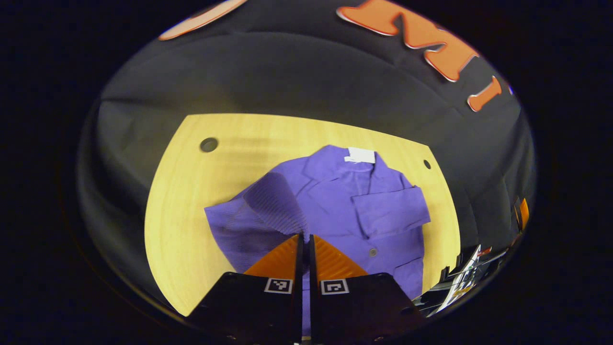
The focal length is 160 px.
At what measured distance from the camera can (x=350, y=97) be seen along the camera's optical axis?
38.5 cm

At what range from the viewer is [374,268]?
0.910ft

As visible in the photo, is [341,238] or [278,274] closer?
[278,274]

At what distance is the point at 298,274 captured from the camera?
7.7cm

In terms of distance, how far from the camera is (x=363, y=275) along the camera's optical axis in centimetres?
6.7

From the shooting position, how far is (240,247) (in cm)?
25.6

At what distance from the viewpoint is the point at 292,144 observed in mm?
440

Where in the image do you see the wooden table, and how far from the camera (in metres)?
[187, 201], 0.277 metres

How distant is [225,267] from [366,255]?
1.023ft

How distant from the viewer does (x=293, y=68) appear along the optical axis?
0.908ft

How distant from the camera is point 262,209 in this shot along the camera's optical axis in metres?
0.15

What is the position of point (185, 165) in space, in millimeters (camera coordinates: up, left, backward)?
(31, 336, -322)

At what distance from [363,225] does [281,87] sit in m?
0.45

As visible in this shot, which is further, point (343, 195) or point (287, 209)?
point (343, 195)

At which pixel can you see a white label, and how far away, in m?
(360, 154), 0.464 m

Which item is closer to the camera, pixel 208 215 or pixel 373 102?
pixel 208 215

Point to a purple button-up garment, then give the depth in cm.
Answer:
[345,201], 37.0 cm

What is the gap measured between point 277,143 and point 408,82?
17.65 inches

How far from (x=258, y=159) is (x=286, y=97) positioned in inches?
8.49

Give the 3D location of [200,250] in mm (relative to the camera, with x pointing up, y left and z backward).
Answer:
(-180, 226, -228)
